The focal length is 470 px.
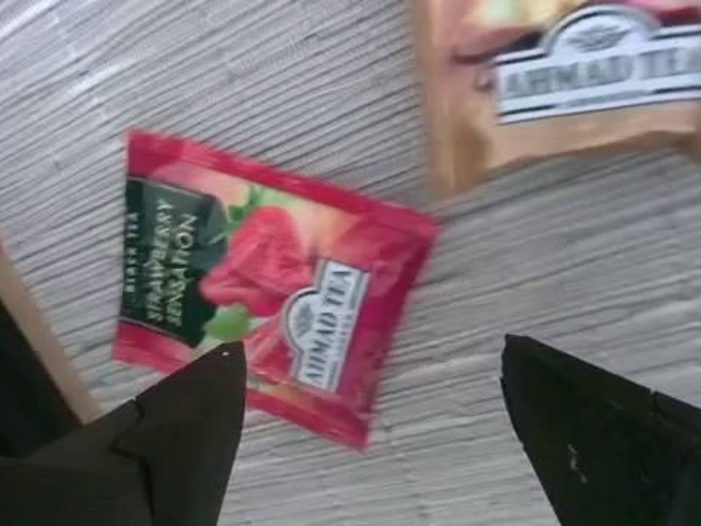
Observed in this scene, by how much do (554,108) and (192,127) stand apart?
0.079 m

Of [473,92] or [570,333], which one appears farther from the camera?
[570,333]

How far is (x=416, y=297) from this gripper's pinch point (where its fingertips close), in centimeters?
1.8

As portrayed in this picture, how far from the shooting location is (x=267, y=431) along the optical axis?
13.7cm

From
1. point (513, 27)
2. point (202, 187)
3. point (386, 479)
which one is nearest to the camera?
point (513, 27)

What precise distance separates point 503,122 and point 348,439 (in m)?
0.087

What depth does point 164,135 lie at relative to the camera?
113 millimetres

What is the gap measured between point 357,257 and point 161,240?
0.051 metres

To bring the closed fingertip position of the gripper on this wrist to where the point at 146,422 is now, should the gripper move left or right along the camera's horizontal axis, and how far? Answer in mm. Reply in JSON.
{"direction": "left", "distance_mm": 33}

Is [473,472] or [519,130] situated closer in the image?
[519,130]

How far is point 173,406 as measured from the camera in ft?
0.230

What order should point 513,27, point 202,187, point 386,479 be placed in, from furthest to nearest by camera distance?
point 386,479
point 202,187
point 513,27

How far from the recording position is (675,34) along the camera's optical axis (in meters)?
0.086

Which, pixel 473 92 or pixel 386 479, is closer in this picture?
pixel 473 92

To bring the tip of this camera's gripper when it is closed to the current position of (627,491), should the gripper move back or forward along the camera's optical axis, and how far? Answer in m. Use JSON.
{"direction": "back", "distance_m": 0.041}

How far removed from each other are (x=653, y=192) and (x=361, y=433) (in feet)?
0.290

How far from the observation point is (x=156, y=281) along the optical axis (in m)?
0.123

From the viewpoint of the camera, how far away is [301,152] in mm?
107

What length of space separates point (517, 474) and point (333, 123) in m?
0.102

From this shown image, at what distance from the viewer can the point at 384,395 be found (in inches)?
5.00

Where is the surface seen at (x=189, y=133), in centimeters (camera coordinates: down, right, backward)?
(-3.1, -3.9, -11.2)

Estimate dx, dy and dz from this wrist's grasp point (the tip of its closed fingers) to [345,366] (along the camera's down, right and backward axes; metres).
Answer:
(0.006, -0.006, -0.009)

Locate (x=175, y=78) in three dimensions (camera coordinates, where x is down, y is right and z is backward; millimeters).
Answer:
(-43, -41, -109)

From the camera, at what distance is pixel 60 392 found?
0.143m

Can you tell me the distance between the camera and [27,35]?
0.112m

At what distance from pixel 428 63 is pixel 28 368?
0.140 m

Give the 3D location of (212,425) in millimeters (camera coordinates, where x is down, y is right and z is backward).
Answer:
(29, -24, -82)
